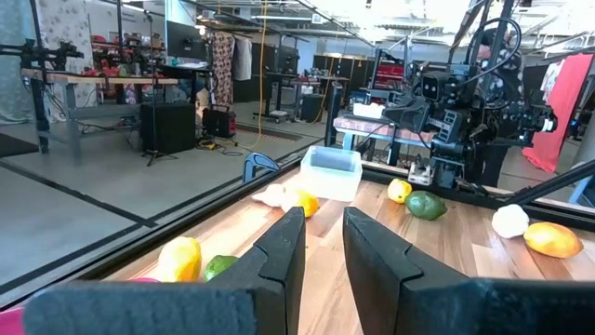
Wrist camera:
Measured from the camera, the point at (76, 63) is 3.14 m away.
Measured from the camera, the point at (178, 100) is 3.95 m away.
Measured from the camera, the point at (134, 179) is 2.81 m away.
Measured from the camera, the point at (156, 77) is 3.33 m away.
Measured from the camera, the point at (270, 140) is 4.77 m away.
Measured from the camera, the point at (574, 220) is 0.61 m away.
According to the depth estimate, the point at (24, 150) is 3.12 m from the camera.
